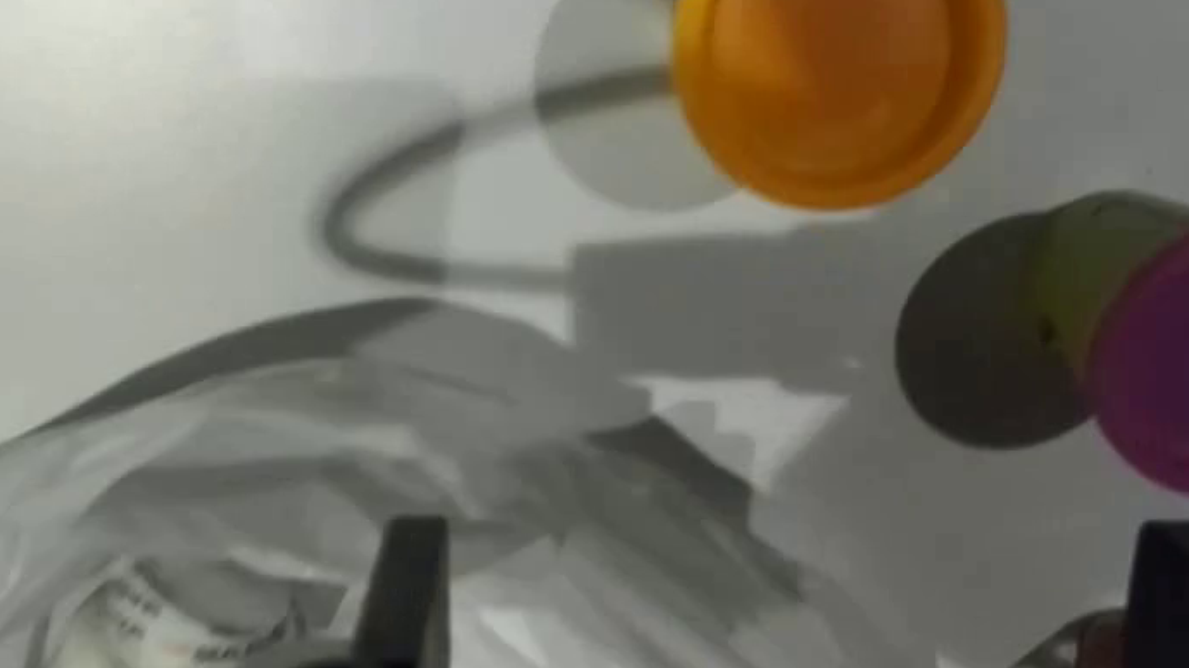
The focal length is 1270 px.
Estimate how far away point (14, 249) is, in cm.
25.4
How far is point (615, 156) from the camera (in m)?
0.252
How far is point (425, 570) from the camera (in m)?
0.141
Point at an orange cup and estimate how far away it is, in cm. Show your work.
Pixel: (844, 12)
Edges: (673, 41), (1005, 41)
Apparent size = 1005 - 673 = 332 px
Actual size ≈ 5.0 cm
Distance = focal length * actual size / apparent size = 1270 * 5.0 / 332 = 19.1 cm
